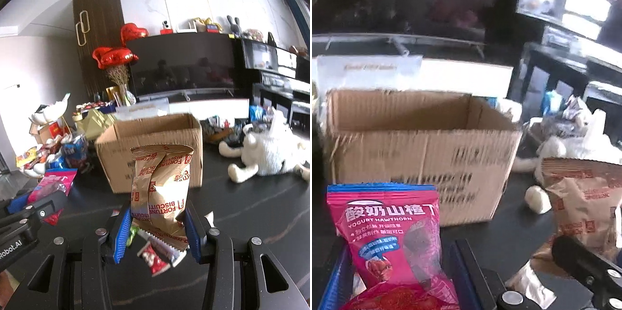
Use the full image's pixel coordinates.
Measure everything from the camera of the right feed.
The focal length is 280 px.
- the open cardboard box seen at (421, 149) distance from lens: 0.290 m
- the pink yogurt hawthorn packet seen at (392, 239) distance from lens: 0.107 m
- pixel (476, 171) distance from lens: 0.342 m
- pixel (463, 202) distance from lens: 0.367 m
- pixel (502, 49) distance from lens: 1.775 m
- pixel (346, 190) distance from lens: 0.121 m
